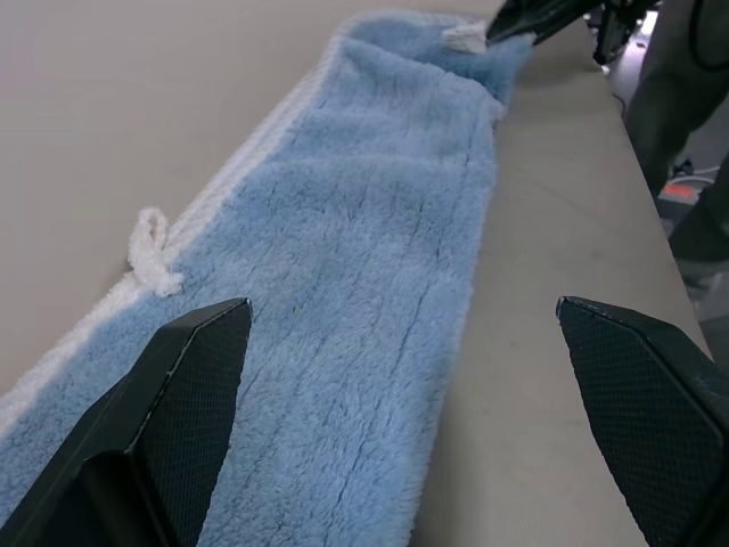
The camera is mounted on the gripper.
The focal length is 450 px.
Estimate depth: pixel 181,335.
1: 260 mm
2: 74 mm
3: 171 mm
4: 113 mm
2: 74 mm
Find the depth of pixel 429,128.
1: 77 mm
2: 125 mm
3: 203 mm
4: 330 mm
3: 203 mm
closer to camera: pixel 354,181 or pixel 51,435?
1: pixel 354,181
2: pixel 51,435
2: pixel 51,435
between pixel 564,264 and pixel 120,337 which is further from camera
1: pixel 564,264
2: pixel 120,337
1: pixel 564,264
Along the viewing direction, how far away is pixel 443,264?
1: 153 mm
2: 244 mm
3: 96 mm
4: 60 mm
1: 153 mm
